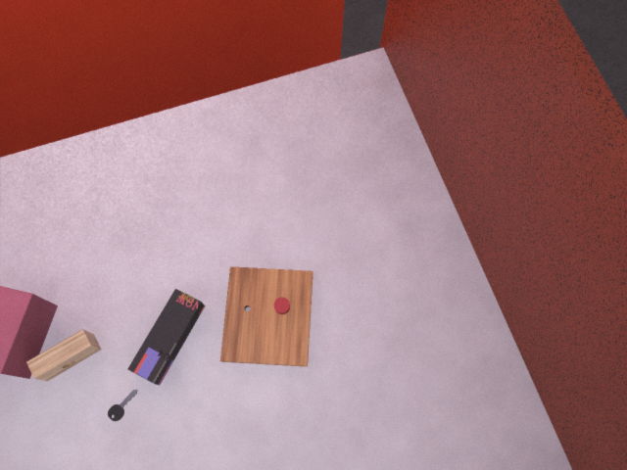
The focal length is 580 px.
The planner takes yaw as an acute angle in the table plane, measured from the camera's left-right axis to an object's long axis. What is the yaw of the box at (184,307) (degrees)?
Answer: 63 degrees
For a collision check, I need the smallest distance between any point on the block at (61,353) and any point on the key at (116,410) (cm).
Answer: 7 cm
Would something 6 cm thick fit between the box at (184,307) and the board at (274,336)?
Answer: No
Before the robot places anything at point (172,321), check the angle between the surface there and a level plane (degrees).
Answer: 0 degrees
